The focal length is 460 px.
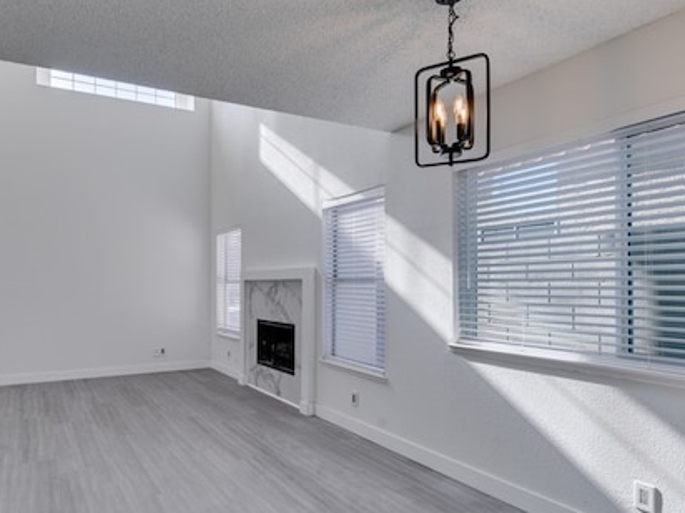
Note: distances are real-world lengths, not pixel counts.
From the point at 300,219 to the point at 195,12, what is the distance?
10.3 feet

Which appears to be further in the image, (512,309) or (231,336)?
(231,336)

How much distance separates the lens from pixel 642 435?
247 cm

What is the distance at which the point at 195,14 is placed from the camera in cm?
214

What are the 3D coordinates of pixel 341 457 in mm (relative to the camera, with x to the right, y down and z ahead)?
(-25, 1582, 3594)

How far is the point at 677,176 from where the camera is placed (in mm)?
2493

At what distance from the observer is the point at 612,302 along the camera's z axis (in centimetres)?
270

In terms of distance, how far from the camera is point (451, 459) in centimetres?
333

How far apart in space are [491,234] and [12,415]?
188 inches

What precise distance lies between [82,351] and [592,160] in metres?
6.26

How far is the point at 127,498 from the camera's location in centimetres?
268

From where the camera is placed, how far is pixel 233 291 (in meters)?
6.76

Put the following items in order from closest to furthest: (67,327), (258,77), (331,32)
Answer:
(331,32) → (258,77) → (67,327)

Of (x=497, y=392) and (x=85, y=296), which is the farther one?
(x=85, y=296)

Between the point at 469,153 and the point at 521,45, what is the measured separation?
75 centimetres

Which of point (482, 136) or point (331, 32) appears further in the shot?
point (482, 136)

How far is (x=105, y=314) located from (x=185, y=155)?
273 centimetres

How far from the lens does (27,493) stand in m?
2.64

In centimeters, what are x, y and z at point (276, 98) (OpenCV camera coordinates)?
(-47, -107, 319)

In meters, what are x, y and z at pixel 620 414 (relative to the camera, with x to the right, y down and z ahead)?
(1.38, 0.81, 2.55)

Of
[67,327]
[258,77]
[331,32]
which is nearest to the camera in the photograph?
[331,32]

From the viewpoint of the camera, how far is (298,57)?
2.62 meters

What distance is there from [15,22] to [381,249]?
9.84 ft
